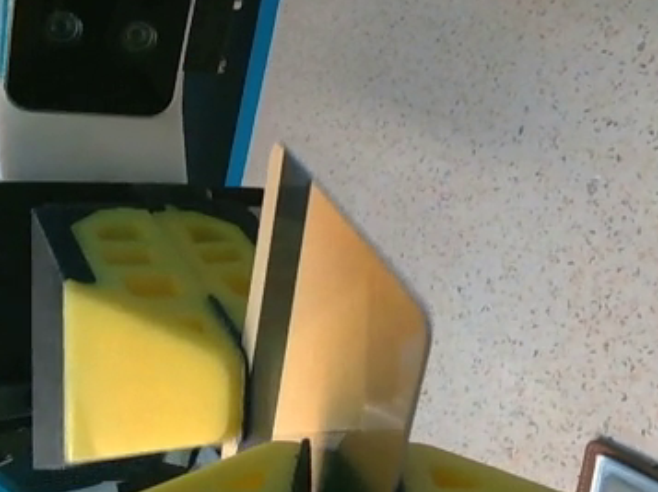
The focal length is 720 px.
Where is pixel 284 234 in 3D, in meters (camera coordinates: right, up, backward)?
(-0.007, 0.002, -0.111)

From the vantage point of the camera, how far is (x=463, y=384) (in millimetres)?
442

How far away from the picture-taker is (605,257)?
0.354 meters

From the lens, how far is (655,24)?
0.335 metres

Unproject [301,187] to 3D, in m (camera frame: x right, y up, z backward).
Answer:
(-0.004, 0.009, -0.105)

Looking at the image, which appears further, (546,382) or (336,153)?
(336,153)

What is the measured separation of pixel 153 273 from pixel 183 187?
1.88 inches

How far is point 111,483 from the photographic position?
55.4 centimetres

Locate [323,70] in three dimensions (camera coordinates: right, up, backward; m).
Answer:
(-0.005, 0.155, -0.632)

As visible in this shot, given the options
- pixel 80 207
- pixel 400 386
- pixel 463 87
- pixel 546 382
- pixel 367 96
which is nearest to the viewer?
pixel 400 386

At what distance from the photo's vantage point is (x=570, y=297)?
373mm

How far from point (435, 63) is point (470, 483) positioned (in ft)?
1.439

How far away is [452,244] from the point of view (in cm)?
45.8

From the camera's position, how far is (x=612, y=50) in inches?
14.02

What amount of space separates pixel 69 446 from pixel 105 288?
29mm

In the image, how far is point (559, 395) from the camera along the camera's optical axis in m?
0.376

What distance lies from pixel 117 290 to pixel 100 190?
0.060 m

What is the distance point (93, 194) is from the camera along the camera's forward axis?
0.601 feet

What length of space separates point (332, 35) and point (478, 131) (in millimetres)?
227

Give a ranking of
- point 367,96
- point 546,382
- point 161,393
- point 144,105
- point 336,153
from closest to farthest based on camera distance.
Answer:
point 161,393
point 144,105
point 546,382
point 367,96
point 336,153

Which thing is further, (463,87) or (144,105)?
(463,87)

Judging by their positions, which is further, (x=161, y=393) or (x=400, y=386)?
(x=161, y=393)
